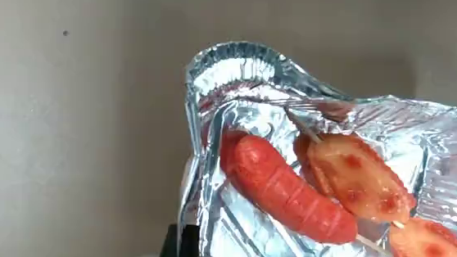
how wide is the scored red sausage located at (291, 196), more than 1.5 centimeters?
Yes.
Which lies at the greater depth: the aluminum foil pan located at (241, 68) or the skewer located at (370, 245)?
skewer
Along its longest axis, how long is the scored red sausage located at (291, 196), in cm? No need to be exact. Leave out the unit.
10
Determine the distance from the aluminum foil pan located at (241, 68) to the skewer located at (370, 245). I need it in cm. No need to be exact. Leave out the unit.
16
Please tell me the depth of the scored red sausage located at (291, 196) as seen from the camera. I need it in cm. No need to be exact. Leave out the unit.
18
